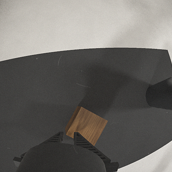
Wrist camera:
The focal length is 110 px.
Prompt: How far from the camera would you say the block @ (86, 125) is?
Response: about 6.4 in

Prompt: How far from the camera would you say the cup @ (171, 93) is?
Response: about 6.4 in

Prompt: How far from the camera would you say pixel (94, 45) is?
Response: about 9.4 in

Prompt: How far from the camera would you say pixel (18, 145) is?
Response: about 6.9 in

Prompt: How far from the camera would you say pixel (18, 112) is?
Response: about 7.3 in

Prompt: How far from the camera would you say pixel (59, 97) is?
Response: about 8.1 in

